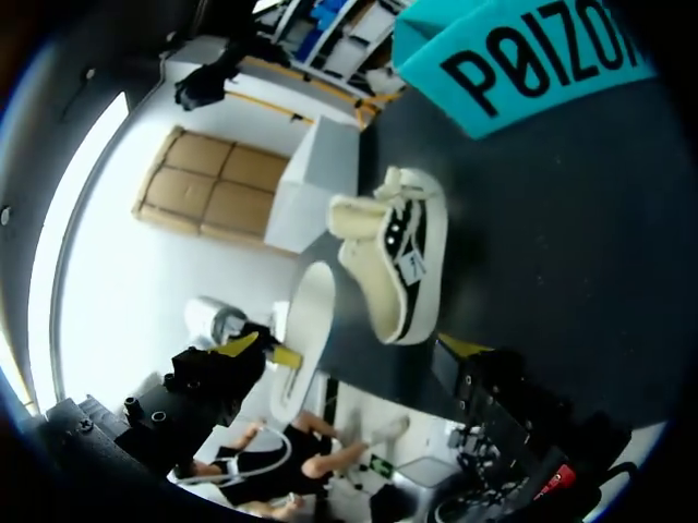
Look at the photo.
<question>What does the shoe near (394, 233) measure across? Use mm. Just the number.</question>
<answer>138</answer>
